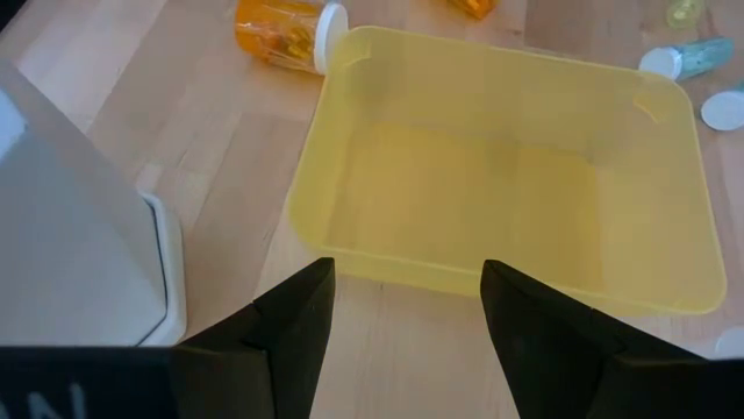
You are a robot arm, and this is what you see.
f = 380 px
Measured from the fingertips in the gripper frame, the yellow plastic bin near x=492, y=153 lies 3 inches right, 0 inches up and 6 inches forward.
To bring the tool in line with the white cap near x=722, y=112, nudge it right.
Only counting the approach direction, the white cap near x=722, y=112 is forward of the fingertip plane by 7 inches.
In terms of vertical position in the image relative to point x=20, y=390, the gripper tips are further up.
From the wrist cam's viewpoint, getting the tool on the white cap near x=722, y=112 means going up.
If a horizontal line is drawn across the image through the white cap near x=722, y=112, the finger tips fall below it.
